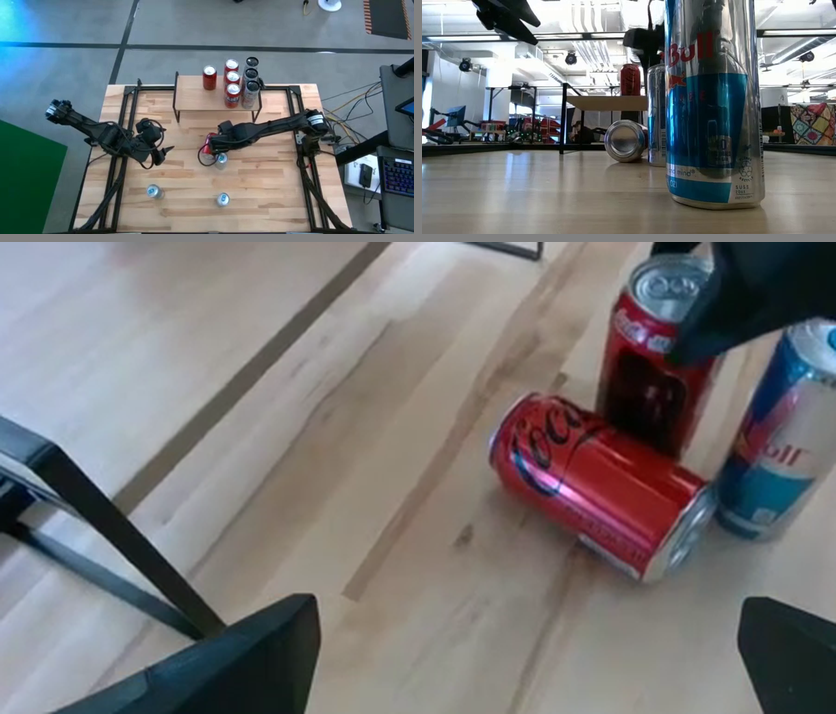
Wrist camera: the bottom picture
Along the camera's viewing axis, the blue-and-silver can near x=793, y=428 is twenty-seven centimetres out.
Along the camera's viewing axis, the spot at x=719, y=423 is forty centimetres out.
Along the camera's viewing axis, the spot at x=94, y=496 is twenty-two centimetres out.
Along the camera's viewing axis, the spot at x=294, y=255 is thirty-one centimetres out.
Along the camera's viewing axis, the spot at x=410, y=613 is thirty-five centimetres out.
